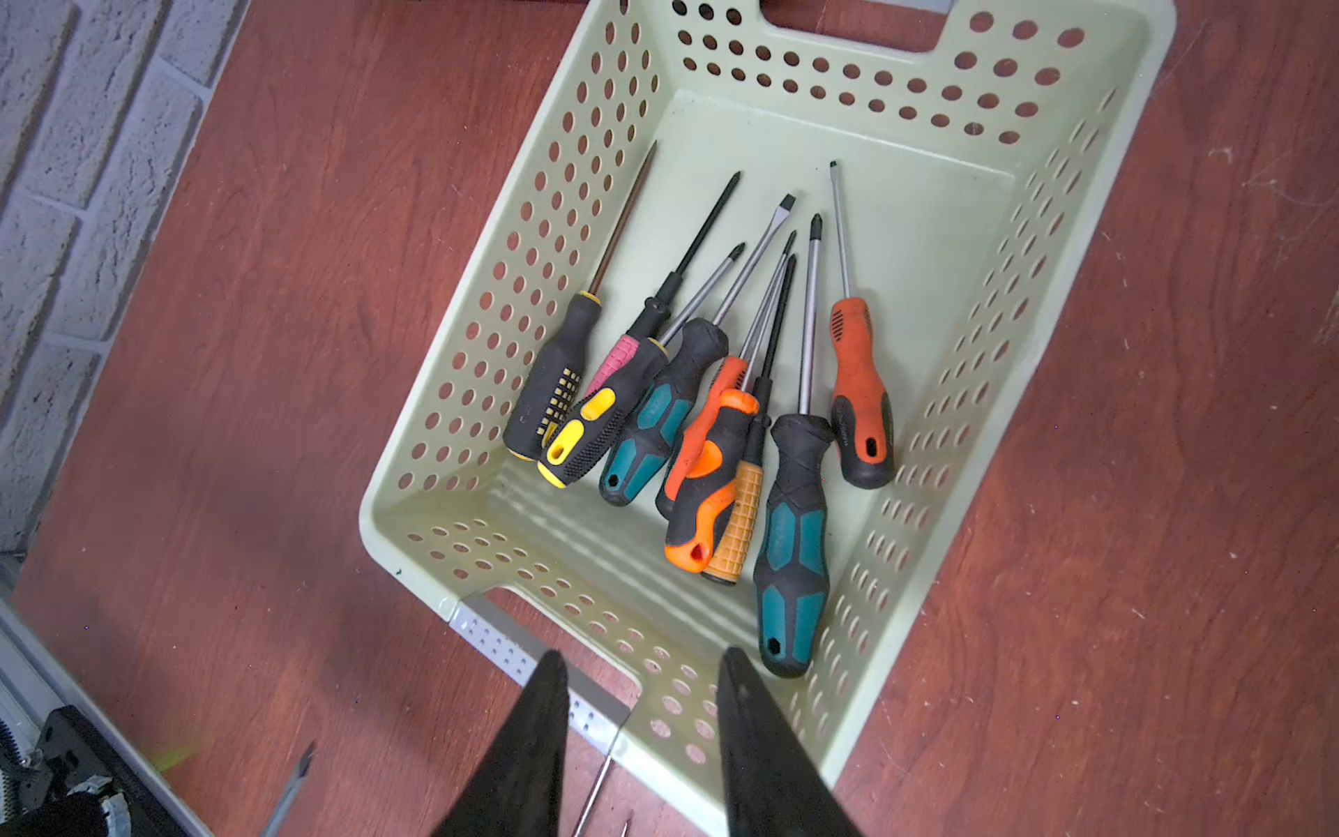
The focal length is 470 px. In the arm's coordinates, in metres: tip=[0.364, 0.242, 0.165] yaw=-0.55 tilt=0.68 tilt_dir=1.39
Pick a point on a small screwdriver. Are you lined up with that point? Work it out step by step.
Small screwdriver: pixel (862, 411)
Spot straight below the gripper: (733, 577)
Gap right in the image ≈ 0.060 m
Gap up in the image ≈ 0.071 m
Image right, in the arm's axes = (cos(yaw), sin(yaw)) = (cos(-0.55), sin(-0.55)) = (0.853, -0.523)
Image up, in the arm's axes = (-sin(yaw), cos(yaw)) = (0.523, 0.853)
Move = gap right × image right + gap up × image up = 0.060 × (0.853, -0.523) + 0.071 × (0.523, 0.853) = (0.088, 0.029) m
Target = tip + move = (0.364, 0.242) + (0.088, 0.029) = (0.452, 0.271) m
Length of the move = √(0.088² + 0.029²) = 0.093 m
Lined up (within 0.02 m)? 0.093 ≥ 0.02, so no
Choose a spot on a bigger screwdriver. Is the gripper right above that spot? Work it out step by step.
Bigger screwdriver: pixel (653, 315)
Spot straight below the gripper: (733, 577)
Gap right in the image ≈ -0.042 m
Gap up in the image ≈ 0.126 m
Image right, in the arm's axes = (cos(yaw), sin(yaw)) = (cos(-0.55), sin(-0.55)) = (0.853, -0.523)
Image up, in the arm's axes = (-sin(yaw), cos(yaw)) = (0.523, 0.853)
Move = gap right × image right + gap up × image up = -0.042 × (0.853, -0.523) + 0.126 × (0.523, 0.853) = (0.030, 0.129) m
Target = tip + move = (0.364, 0.242) + (0.030, 0.129) = (0.394, 0.371) m
Length of the move = √(0.030² + 0.129²) = 0.132 m
Lined up (within 0.02 m)? 0.132 ≥ 0.02, so no
